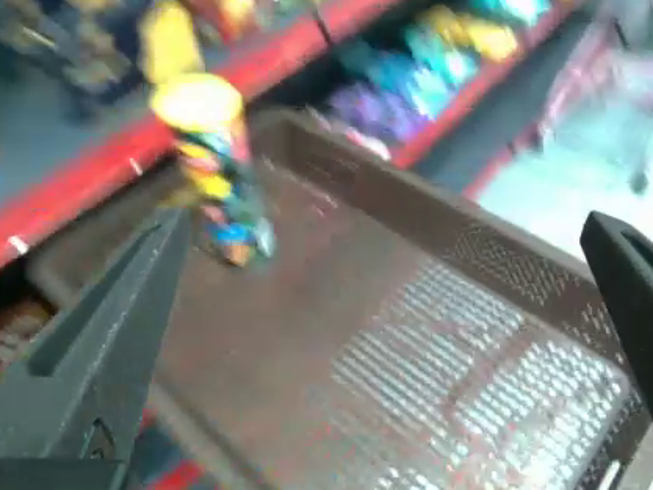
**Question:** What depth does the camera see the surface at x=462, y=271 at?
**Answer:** The estimated depth of the surface at x=462, y=271 from the camera is 601 mm.

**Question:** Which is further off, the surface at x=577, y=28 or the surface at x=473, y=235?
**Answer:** Between the surface at x=577, y=28 and the surface at x=473, y=235, the more distant from the lens is the surface at x=577, y=28.

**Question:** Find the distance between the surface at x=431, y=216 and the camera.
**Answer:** From the viewpoint of this photo, the surface at x=431, y=216 is 592 mm away.

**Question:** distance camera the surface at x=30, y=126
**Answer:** From the viewpoint of this photo, the surface at x=30, y=126 is 570 mm away.

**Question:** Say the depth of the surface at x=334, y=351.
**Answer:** Relative to the camera, the surface at x=334, y=351 sits at a depth of 554 mm.

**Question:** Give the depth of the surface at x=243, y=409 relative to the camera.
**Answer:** The camera is separated from the surface at x=243, y=409 by 523 mm.

